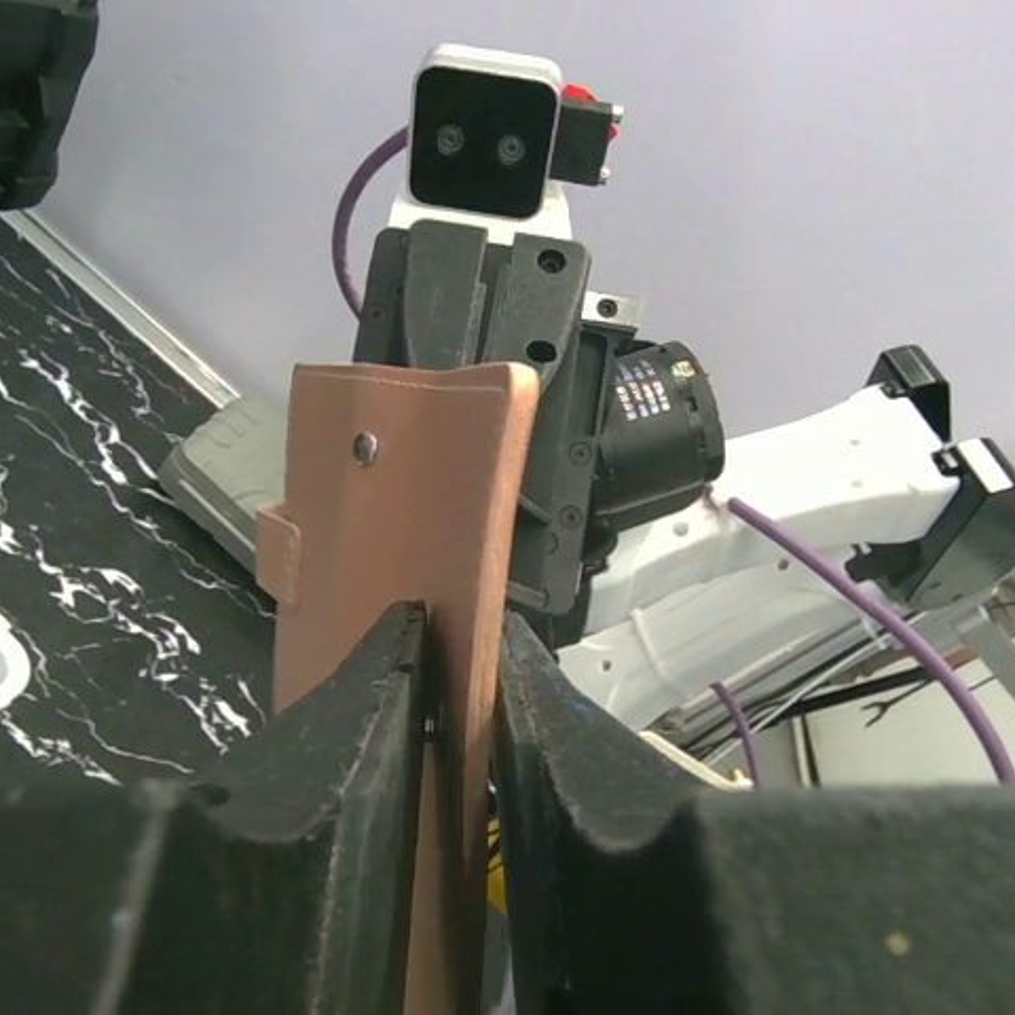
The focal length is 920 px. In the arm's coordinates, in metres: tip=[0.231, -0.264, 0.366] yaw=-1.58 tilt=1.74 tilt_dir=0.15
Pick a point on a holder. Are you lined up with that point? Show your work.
Holder: at (402, 508)
Where the gripper would land if it went straight down: left of the image
Error right in the image ≈ -0.018 m (as if seen from straight overhead; perspective puts the point's pixel right of the landing spot)
Error up in the image ≈ 0.008 m
Image right, in the arm's axes = (cos(yaw), sin(yaw)) = (cos(-1.58), sin(-1.58)) = (-0.009, -1.000)
Image up, in the arm's axes = (-sin(yaw), cos(yaw)) = (1.000, -0.009)
Move = error right × image right + error up × image up = -0.018 × (-0.009, -1.000) + 0.008 × (1.000, -0.009) = (0.008, 0.018) m
Goal = tip + move = (0.231, -0.264) + (0.008, 0.018) = (0.239, -0.246) m
Distance to move = √(0.008² + 0.018²) = 0.01970 m
Lined up (within 0.02 m)? 0.01970 < 0.02, so yes
